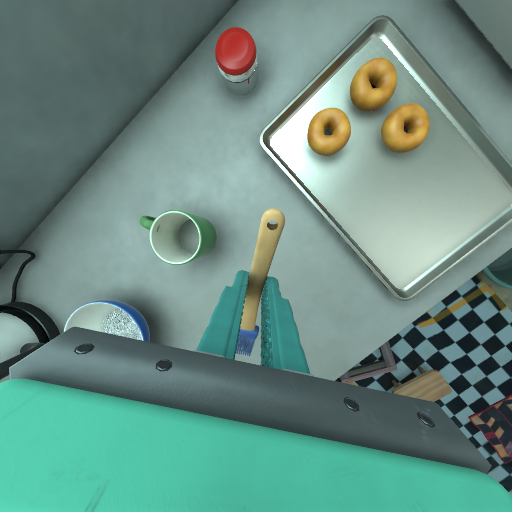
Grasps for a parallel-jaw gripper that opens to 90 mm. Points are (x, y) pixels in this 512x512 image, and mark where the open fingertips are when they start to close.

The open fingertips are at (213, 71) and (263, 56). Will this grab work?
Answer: Yes

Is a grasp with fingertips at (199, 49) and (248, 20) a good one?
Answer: No

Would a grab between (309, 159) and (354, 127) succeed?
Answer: Yes

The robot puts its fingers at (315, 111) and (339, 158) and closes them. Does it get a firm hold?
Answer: Yes

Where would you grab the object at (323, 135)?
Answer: [[303, 123], [349, 149]]

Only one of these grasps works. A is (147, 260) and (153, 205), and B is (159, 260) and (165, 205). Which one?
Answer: B

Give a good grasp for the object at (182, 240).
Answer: [[195, 212], [199, 260]]

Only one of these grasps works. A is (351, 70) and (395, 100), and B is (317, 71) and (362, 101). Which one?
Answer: A

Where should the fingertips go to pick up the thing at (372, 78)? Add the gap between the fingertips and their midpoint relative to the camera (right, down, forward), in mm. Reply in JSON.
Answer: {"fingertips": [[347, 75], [391, 107]], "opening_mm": 88, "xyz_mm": [185, -268, 349]}

